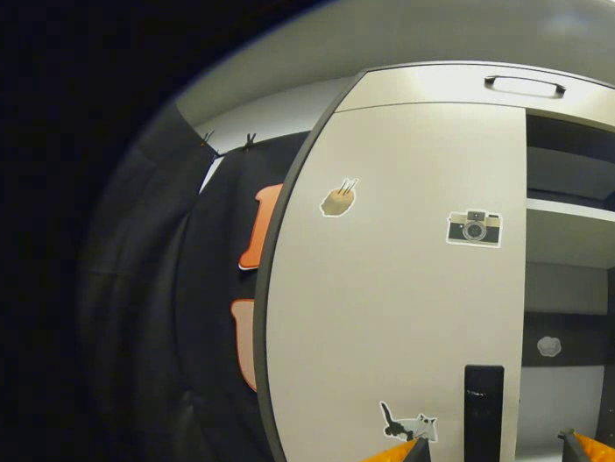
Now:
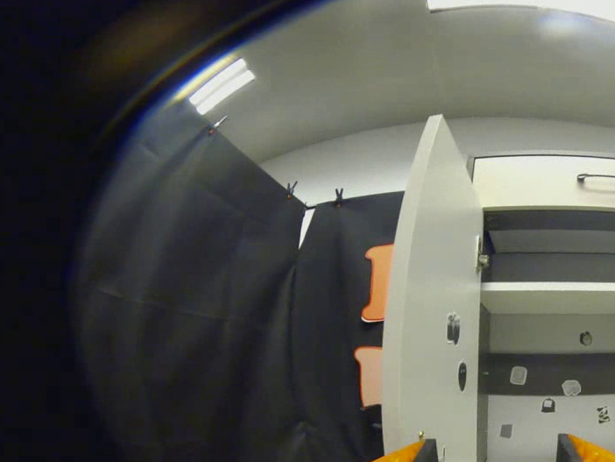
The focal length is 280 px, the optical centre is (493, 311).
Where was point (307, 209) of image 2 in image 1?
[217, 156]
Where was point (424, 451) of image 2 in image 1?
on the gripper
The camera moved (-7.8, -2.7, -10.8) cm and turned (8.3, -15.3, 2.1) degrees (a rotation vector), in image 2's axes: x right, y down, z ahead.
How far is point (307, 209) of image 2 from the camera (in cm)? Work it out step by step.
Same point in image 1: (217, 156)
Lens distortion: too large to triangulate
Depth by eye ~ 97.6 cm
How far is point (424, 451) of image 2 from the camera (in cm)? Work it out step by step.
Same point in image 1: it moves with the camera, so can't triangulate
Depth by eye ~ 12.1 cm
